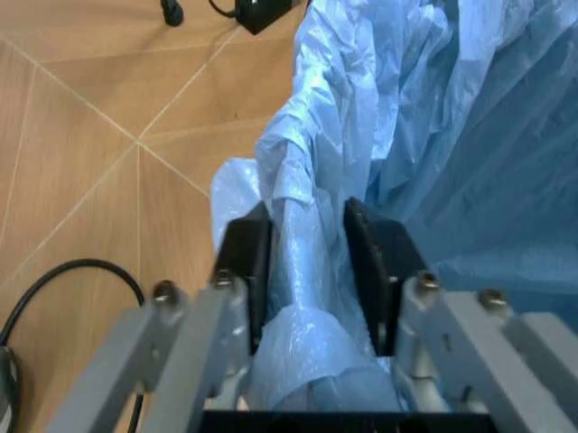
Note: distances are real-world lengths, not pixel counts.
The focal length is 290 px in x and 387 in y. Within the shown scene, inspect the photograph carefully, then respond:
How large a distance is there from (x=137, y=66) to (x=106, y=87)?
4.9cm

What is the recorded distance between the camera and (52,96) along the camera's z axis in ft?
1.27

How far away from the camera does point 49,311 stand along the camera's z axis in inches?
11.31

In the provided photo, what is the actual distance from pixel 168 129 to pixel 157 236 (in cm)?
11.9

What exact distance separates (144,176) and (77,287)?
0.12 m

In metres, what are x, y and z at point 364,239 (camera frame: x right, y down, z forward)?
(0.030, 0.006, 0.113)

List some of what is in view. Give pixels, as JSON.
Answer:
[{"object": "crinkled light-blue bag", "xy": [470, 135]}]

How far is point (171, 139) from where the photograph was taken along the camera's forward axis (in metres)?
0.38

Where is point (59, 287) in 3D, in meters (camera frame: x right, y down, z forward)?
(-0.235, 0.053, 0.297)

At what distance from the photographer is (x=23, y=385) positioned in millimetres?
262

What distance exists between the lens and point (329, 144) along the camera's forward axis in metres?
0.14

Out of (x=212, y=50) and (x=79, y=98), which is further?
(x=212, y=50)

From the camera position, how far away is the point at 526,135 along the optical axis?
0.17 metres

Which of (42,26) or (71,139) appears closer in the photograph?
(71,139)

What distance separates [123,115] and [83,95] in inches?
2.51

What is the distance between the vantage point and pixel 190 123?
0.39m

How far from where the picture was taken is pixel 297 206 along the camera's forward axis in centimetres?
11.6

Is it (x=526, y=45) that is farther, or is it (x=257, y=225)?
(x=526, y=45)
